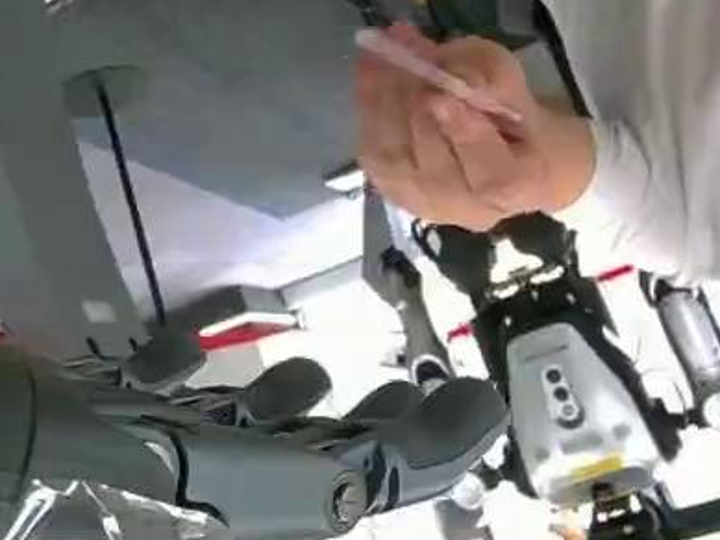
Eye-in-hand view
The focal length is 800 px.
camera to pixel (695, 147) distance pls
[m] I'd estimate 0.795 m.
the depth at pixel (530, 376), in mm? That's 1813 mm.
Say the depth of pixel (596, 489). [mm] 1752 mm from the camera.
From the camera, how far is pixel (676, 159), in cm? Maybe 80.8 cm.
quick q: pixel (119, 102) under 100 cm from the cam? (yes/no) no
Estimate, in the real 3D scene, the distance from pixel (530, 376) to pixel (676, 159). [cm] Around 106.2 cm.
